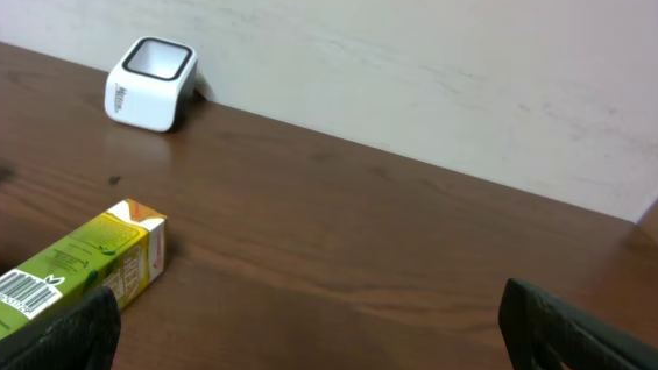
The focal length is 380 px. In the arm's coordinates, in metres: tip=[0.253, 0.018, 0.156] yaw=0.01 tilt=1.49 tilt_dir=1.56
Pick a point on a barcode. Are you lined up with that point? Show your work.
Barcode: at (20, 290)
Spot straight below the gripper: below the image
Gap right in the image ≈ -0.129 m
Gap up in the image ≈ 0.076 m
Image right, in the arm's axes = (cos(yaw), sin(yaw)) = (cos(0.01), sin(0.01)) = (1.000, 0.010)
Image up, in the arm's axes = (-sin(yaw), cos(yaw)) = (-0.010, 1.000)
Move = gap right × image right + gap up × image up = -0.129 × (1.000, 0.010) + 0.076 × (-0.010, 1.000) = (-0.130, 0.075) m
New position = tip + move = (0.253, 0.018) + (-0.130, 0.075) = (0.123, 0.093) m
Distance to move = √((-0.130)² + 0.075²) = 0.150 m
Lined up (within 0.02 m)? 0.150 ≥ 0.02, so no
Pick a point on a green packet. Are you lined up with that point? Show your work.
Green packet: at (111, 254)
Spot straight below the gripper: below the image
Gap right in the image ≈ -0.099 m
Gap up in the image ≈ 0.114 m
Image right, in the arm's axes = (cos(yaw), sin(yaw)) = (cos(0.01), sin(0.01)) = (1.000, 0.010)
Image up, in the arm's axes = (-sin(yaw), cos(yaw)) = (-0.010, 1.000)
Move = gap right × image right + gap up × image up = -0.099 × (1.000, 0.010) + 0.114 × (-0.010, 1.000) = (-0.100, 0.113) m
New position = tip + move = (0.253, 0.018) + (-0.100, 0.113) = (0.153, 0.131) m
Distance to move = √((-0.100)² + 0.113²) = 0.151 m
Lined up (within 0.02 m)? 0.151 ≥ 0.02, so no
